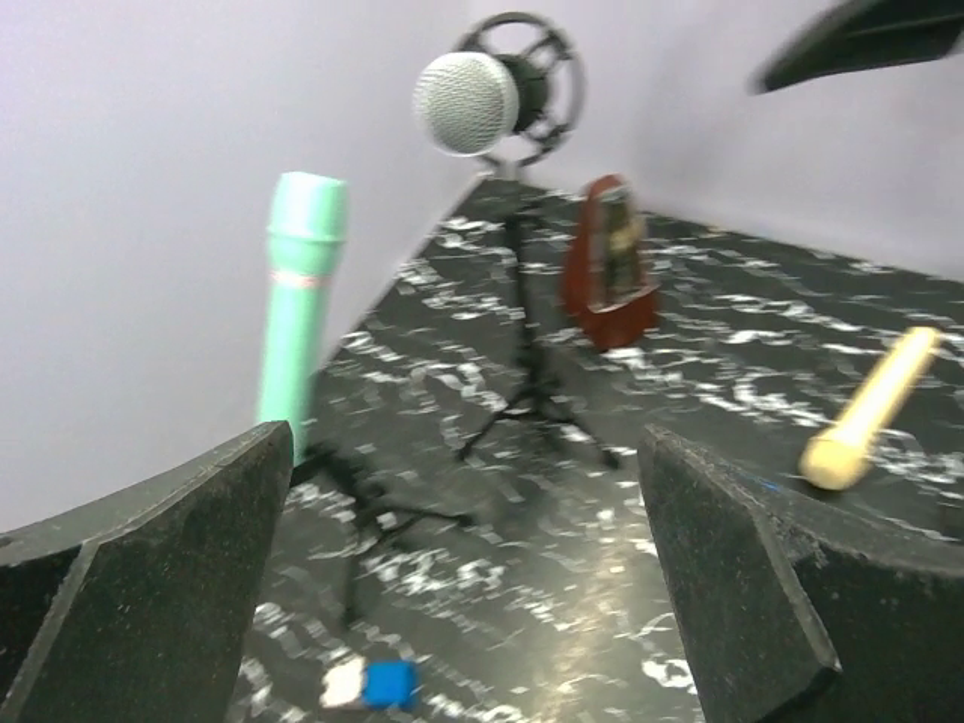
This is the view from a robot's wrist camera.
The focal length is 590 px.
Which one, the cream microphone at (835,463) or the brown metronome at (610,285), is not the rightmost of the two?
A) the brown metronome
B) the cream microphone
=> A)
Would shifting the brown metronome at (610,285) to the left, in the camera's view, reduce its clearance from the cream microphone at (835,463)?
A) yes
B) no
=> B)
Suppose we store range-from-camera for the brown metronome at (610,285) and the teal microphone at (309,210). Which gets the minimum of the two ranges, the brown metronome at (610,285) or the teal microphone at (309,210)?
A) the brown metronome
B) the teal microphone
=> B)
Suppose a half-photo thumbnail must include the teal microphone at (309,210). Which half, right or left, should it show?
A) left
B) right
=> A)
